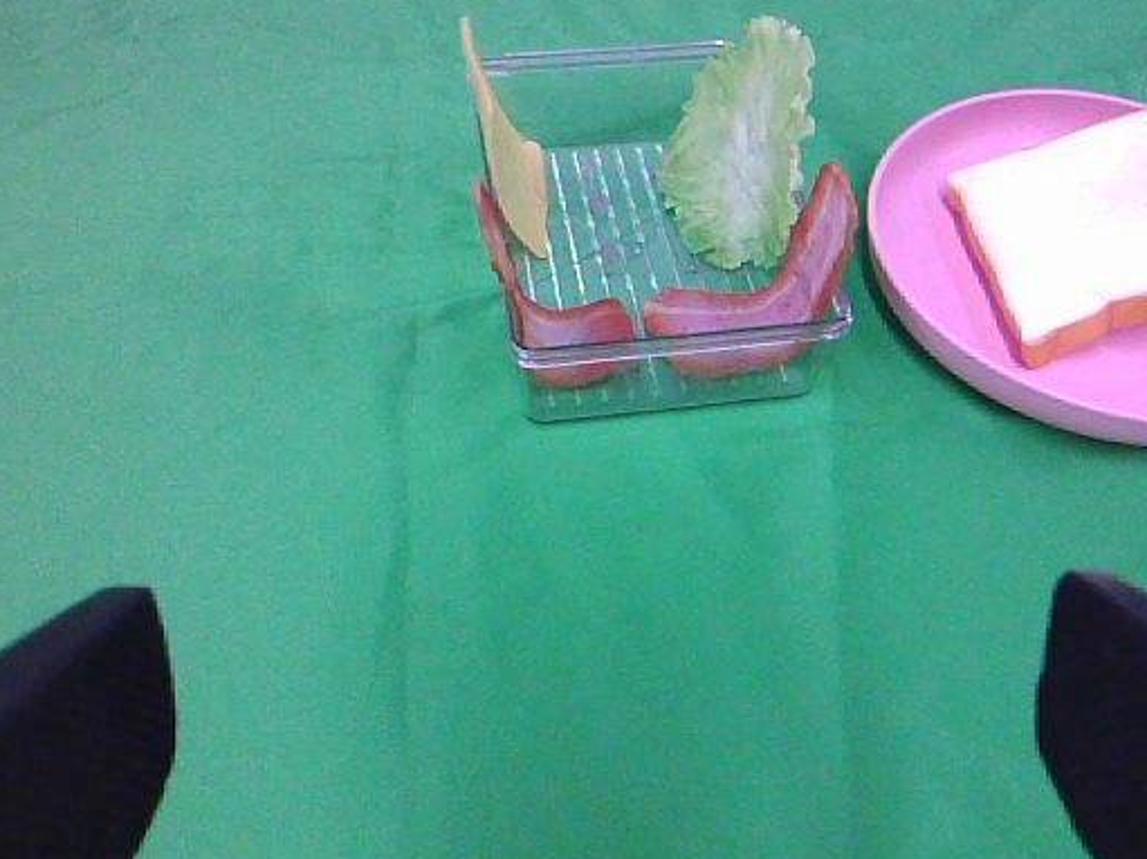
Prompt: I'm wondering how far the bread seen at x=1114, y=225 is from the lettuce seen at x=730, y=178.
(A) 112 mm
(B) 172 mm
Response: (B)

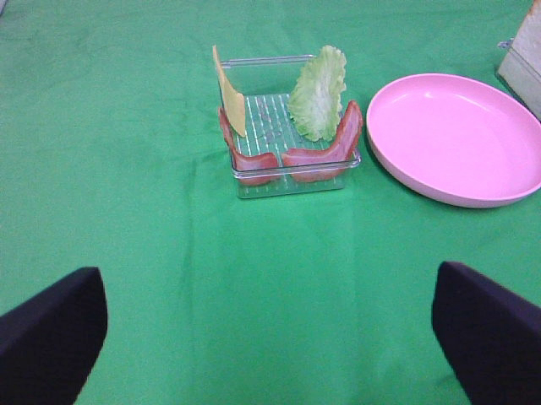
Prompt: I'm wondering how far the on-edge bacon strip seen at x=265, y=160 is from the lettuce seen at x=314, y=105.
(A) 73 mm
(B) 148 mm
(C) 104 mm
(D) 210 mm
Response: (C)

